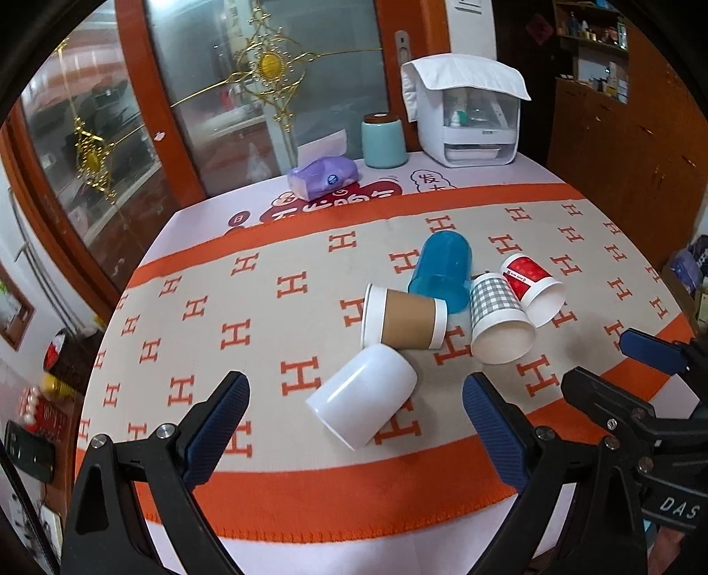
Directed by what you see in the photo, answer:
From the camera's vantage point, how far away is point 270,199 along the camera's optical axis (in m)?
0.596

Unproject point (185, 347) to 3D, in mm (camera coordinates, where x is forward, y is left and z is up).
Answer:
(337, 241, -69)

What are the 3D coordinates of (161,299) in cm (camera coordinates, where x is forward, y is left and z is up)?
(41.8, 35.7, 0.1)

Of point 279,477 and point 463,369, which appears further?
point 463,369

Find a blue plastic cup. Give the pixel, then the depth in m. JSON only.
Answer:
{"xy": [443, 271], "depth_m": 0.284}

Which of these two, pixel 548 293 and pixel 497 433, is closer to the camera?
pixel 497 433

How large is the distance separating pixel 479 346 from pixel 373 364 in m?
0.116

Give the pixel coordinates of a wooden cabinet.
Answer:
[620, 146]

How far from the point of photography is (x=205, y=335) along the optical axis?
349mm

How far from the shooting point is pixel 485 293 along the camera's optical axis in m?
0.262

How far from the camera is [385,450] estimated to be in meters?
0.227

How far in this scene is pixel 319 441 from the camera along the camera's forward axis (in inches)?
9.49

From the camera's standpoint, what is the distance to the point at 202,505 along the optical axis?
7.66 inches

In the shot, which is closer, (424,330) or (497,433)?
(497,433)

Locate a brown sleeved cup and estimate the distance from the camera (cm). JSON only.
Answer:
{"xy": [405, 317], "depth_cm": 25.5}

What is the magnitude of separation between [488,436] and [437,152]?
0.658 metres

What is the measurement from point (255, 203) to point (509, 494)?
0.703 metres

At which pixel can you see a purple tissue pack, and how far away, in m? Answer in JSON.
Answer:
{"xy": [323, 177], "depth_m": 0.532}

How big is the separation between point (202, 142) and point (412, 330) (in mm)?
757

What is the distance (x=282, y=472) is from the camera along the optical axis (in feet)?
0.728

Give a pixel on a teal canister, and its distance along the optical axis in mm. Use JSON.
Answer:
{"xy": [384, 140], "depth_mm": 561}

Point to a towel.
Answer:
(469, 72)

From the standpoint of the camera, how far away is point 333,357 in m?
0.302
